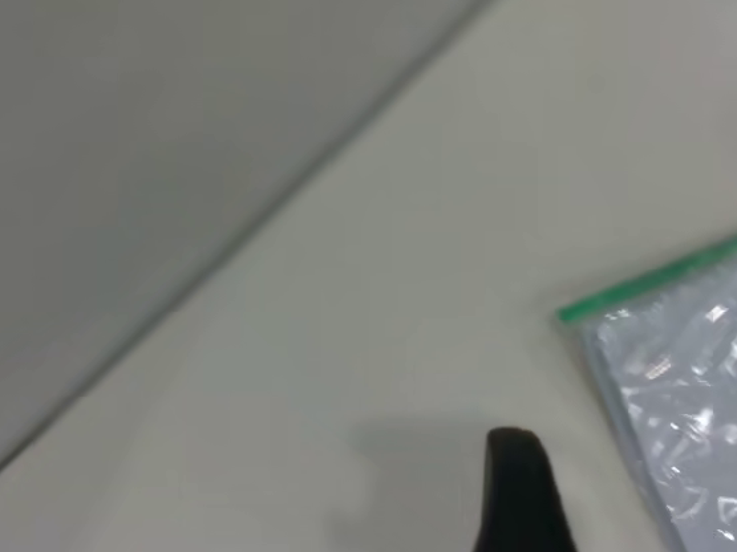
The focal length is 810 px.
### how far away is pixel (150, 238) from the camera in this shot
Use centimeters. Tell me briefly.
51.2cm.

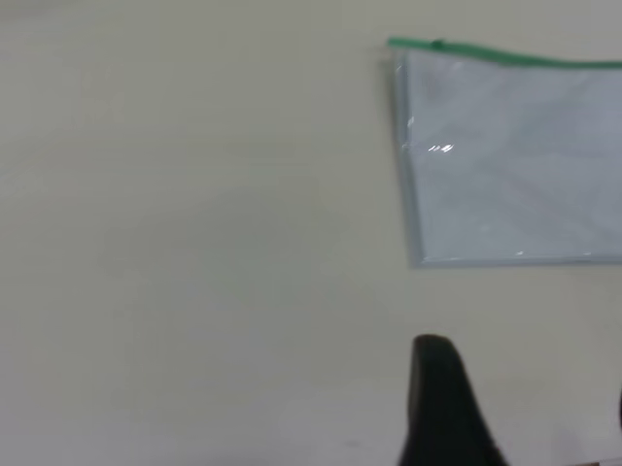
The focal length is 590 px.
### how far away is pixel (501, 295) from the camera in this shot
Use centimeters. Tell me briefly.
50.0cm.

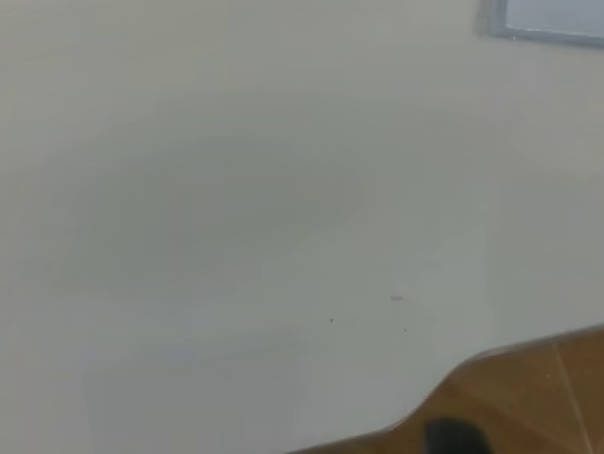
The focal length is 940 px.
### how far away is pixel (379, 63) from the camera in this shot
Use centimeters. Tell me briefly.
47.7cm.

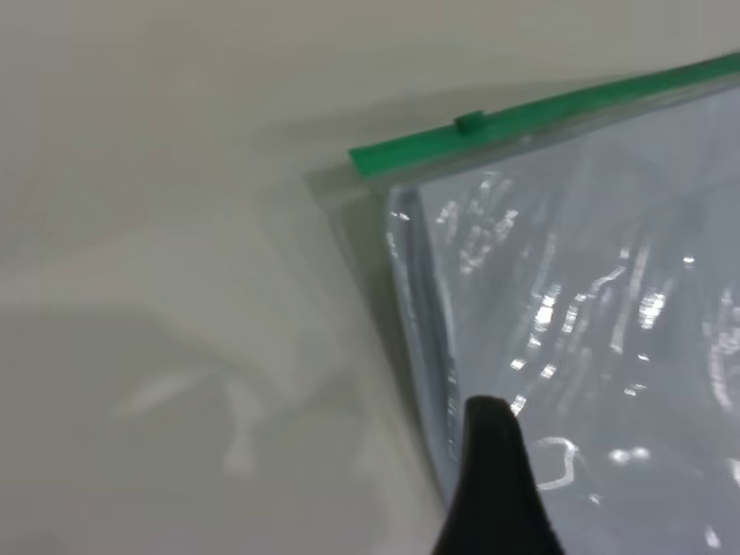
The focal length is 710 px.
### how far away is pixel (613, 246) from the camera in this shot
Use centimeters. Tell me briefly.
29.2cm.

